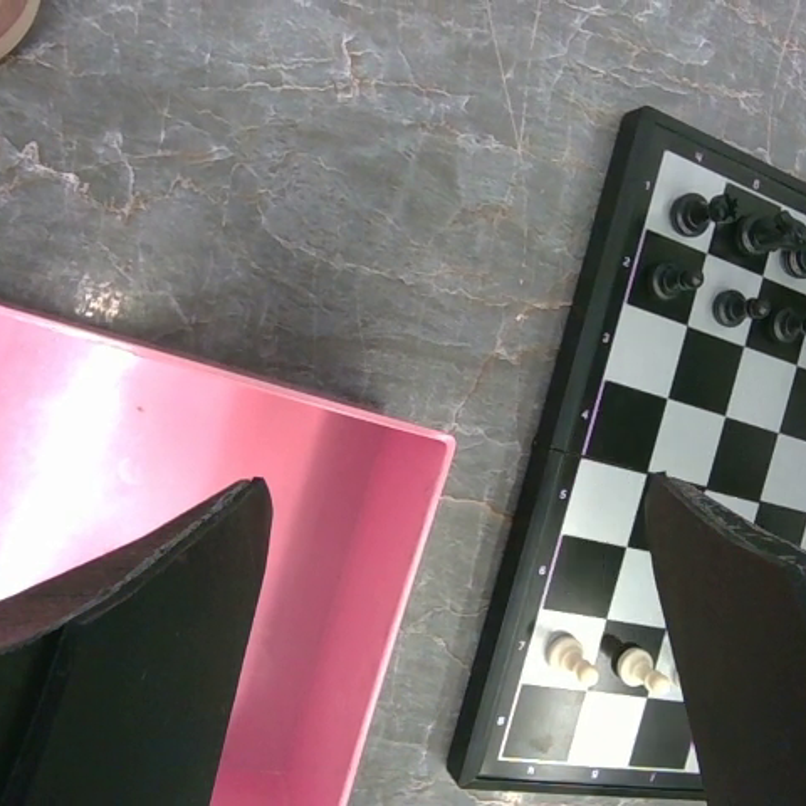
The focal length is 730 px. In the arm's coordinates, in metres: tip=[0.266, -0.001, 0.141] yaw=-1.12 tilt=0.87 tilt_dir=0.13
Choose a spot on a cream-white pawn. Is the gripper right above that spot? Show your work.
Cream-white pawn: pixel (566, 650)
Going straight down, the gripper lands at: (338, 433)
Error right in the image ~ 0.088 m
Error up in the image ~ -0.089 m
Image right, in the arm's axes = (cos(yaw), sin(yaw)) = (cos(-1.12), sin(-1.12)) = (0.436, -0.900)
Image up, in the arm's axes = (-sin(yaw), cos(yaw)) = (0.900, 0.436)
Move = error right * image right + error up * image up = 0.088 * (0.436, -0.900) + (-0.089) * (0.900, 0.436) = (-0.042, -0.118) m
Goal = tip + move = (0.266, -0.001) + (-0.042, -0.118) = (0.224, -0.119) m
Distance to move = sqrt((-0.042)**2 + (-0.118)**2) = 0.125 m
Lined up (within 0.02 m)? 0.125 >= 0.02, so no
